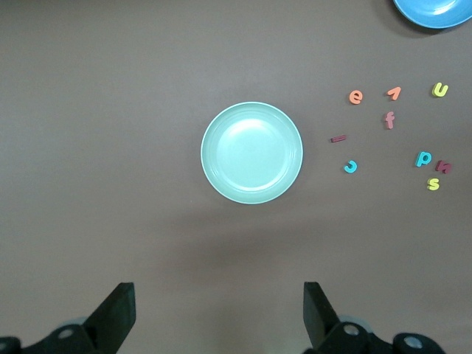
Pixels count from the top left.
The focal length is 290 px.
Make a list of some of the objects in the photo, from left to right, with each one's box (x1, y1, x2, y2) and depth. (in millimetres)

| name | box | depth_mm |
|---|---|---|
| blue plate | [201, 102, 303, 204] | 573 |
| blue letter | [344, 160, 357, 173] | 578 |
| orange letter | [349, 90, 363, 105] | 559 |
| pink letter | [385, 111, 395, 129] | 562 |
| orange letter | [387, 86, 401, 100] | 555 |
| blue letter | [416, 151, 432, 167] | 576 |
| yellow letter | [427, 178, 440, 191] | 582 |
| yellow letter | [432, 83, 448, 97] | 556 |

